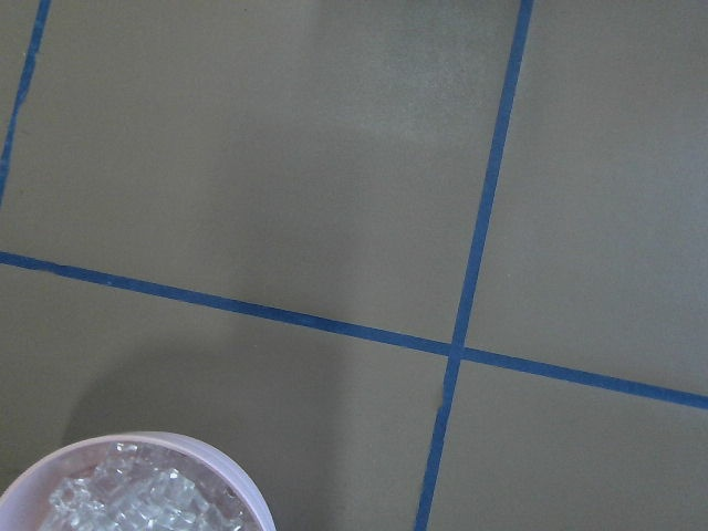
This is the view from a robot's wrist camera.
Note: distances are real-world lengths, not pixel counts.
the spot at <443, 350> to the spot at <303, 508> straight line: 0.169 m
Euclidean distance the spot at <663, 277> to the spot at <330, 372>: 0.274 m
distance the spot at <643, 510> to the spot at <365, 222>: 0.312 m
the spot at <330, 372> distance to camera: 0.414 m
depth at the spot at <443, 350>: 0.410 m
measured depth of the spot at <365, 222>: 0.417 m
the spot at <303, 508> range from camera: 0.410 m
